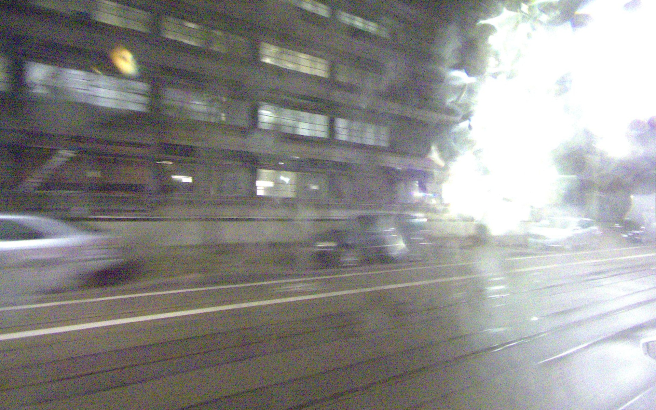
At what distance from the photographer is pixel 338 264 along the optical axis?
30.8ft

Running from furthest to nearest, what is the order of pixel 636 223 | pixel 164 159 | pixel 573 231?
pixel 636 223 > pixel 164 159 > pixel 573 231

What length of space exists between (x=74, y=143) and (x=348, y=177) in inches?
666

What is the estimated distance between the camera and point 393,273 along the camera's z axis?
337 inches

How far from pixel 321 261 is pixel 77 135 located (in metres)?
15.9

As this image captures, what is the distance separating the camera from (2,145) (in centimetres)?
1470

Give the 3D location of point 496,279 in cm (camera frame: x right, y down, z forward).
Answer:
(376, 157, 762)

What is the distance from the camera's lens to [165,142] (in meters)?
19.3

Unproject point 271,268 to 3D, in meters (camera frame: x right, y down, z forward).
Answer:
(-1.51, 1.49, 8.54)

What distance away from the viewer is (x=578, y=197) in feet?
115

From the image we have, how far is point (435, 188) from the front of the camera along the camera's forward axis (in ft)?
101

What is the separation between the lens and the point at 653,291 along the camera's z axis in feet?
22.4

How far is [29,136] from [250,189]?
35.9ft

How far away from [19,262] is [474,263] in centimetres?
1082

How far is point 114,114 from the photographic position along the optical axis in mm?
17794

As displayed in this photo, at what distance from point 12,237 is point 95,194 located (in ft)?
45.3

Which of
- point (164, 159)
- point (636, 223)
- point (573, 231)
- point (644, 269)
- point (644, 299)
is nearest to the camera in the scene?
point (644, 299)

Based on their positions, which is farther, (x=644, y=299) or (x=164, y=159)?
(x=164, y=159)

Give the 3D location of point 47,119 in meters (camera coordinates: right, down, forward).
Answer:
(-14.16, -4.25, 16.85)

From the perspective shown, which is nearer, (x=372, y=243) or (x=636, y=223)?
(x=372, y=243)

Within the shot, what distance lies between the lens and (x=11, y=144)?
50.4 ft

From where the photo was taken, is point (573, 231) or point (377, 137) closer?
point (573, 231)

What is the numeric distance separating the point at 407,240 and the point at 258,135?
14.5 metres
